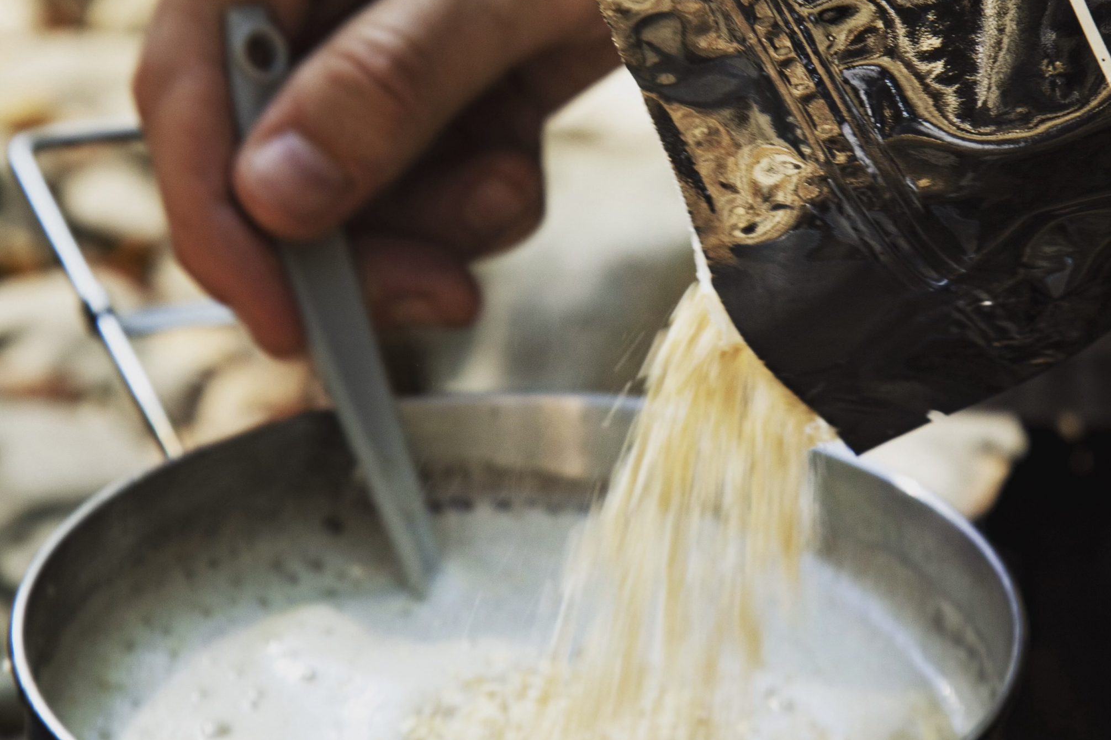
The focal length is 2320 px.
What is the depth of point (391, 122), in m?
0.424
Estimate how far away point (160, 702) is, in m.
0.364
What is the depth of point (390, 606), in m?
0.394
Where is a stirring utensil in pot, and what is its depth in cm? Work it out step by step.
Pixel: (336, 319)
Endpoints: (233, 5), (424, 590)
Apparent span = sqrt((424 - 233)^2 + (590 - 5)^2) = 615 px
True span ≈ 10.8 cm
Depth = focal length * true span / apparent span = 2320 * 10.8 / 615 = 40.7 cm
